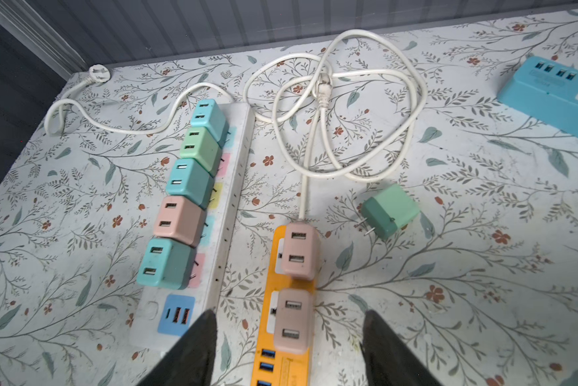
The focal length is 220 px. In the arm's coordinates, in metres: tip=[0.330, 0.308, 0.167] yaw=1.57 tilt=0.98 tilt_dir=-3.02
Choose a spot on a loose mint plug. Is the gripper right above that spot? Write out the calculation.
Loose mint plug: pixel (392, 211)
Going straight down, the gripper lands at: (320, 326)
Offset right in the image ≈ 0.083 m
Offset up in the image ≈ 0.100 m
Image right, in the arm's axes = (cos(yaw), sin(yaw)) = (cos(1.57), sin(1.57)) = (0.001, 1.000)
Image up, in the arm's axes = (-sin(yaw), cos(yaw)) = (-1.000, 0.001)
Move = offset right × image right + offset up × image up = 0.083 × (0.001, 1.000) + 0.100 × (-1.000, 0.001) = (-0.100, 0.083) m
New position = tip + move = (0.330, 0.308) + (-0.100, 0.083) = (0.230, 0.391) m
Length of the move = √((-0.100)² + 0.083²) = 0.130 m
Lined up (within 0.02 m)? 0.130 ≥ 0.02, so no
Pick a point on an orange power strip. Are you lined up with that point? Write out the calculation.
Orange power strip: pixel (282, 372)
Going straight down, the gripper lands at: (320, 326)
Offset right in the image ≈ -0.033 m
Offset up in the image ≈ -0.033 m
Image right, in the arm's axes = (cos(yaw), sin(yaw)) = (cos(1.57), sin(1.57)) = (0.001, 1.000)
Image up, in the arm's axes = (-sin(yaw), cos(yaw)) = (-1.000, 0.001)
Move = offset right × image right + offset up × image up = -0.033 × (0.001, 1.000) + (-0.033) × (-1.000, 0.001) = (0.033, -0.033) m
New position = tip + move = (0.330, 0.308) + (0.033, -0.033) = (0.363, 0.275) m
Length of the move = √(0.033² + (-0.033)²) = 0.047 m
Lined up (within 0.02 m)? 0.047 ≥ 0.02, so no
